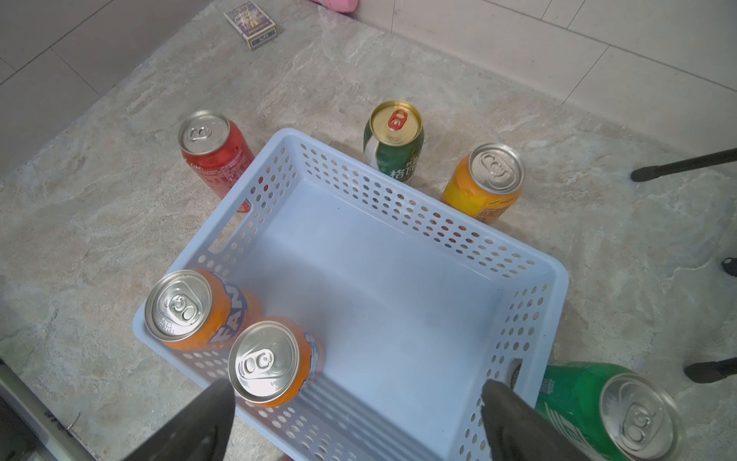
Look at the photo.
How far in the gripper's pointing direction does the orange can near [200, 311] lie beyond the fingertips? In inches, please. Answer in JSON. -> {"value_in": 4.0}
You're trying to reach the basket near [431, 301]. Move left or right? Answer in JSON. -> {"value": "right"}
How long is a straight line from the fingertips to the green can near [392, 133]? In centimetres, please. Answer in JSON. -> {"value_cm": 23.8}
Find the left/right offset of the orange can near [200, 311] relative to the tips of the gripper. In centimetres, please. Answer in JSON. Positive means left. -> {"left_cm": 12.8}
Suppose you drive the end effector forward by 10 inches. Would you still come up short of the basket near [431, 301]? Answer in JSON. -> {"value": false}
